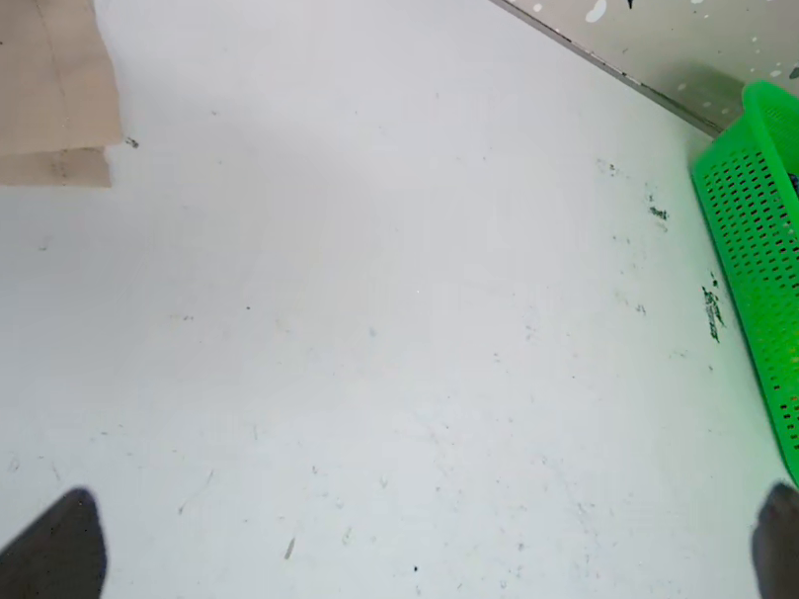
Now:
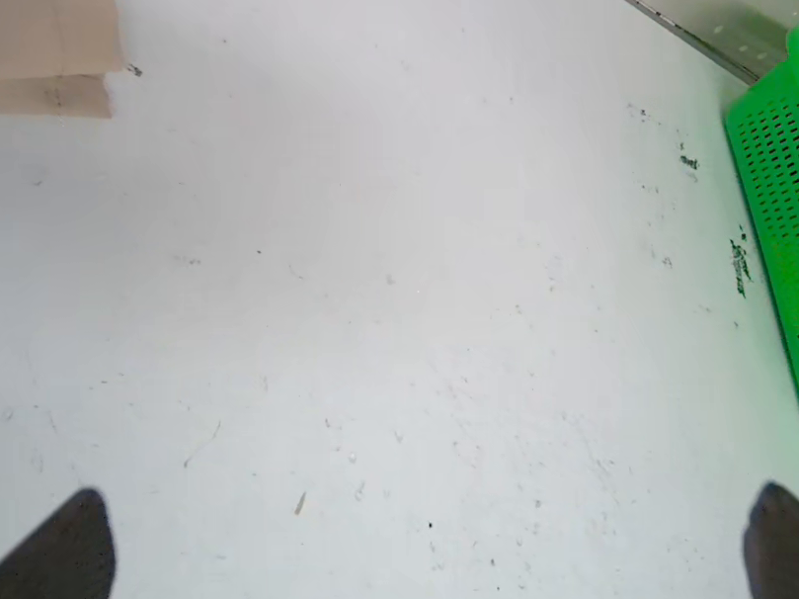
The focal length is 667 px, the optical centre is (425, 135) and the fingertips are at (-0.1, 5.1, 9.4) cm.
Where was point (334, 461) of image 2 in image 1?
[322, 507]
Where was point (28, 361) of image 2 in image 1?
[33, 415]
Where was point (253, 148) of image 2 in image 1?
[242, 211]
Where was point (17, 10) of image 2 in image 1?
[25, 91]
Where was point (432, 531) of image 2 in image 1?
[417, 574]
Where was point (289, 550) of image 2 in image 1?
[280, 593]
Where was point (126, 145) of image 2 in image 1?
[124, 211]
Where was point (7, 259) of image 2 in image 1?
[14, 319]
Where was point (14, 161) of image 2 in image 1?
[22, 229]
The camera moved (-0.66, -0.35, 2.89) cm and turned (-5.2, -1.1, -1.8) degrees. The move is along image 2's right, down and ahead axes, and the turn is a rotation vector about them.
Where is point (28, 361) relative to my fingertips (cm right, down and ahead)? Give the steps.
Same point in image 1: (33, 415)
Lens distortion: small, but non-square pixels can throw off triangulation
Estimated depth: about 24.1 cm
Right of the camera: about -14.4 cm
Down from the camera: about 7.6 cm
From the fingertips = (right, down, depth) - fingertips = (-14.4, 7.6, 24.1) - (-0.1, 5.1, 9.4) = (-14.3, 2.5, 14.7) cm
Is that point where the fingertips would close? no
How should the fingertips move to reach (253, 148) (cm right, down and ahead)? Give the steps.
Same point in image 1: (242, 211)
Lens distortion: small
Corrected for the turn = (242, 211) rotated by (5.2, 1.1, 1.8) degrees = (255, 144)
Shift in y = 144 - 148 = -4 px, too small to triangulate
Estimated depth: about 33.0 cm
Right of the camera = (x - centre x) * depth / focal length = (253 - 425) * 33.0 / 667 = -8.5 cm
Down from the camera = (y - centre y) * depth / focal length = (148 - 135) * 33.0 / 667 = 0.6 cm
From the fingertips = (right, down, depth) - fingertips = (-8.5, 0.6, 33.0) - (-0.1, 5.1, 9.4) = (-8.4, -4.5, 23.6) cm
Is that point where the fingertips would close? no
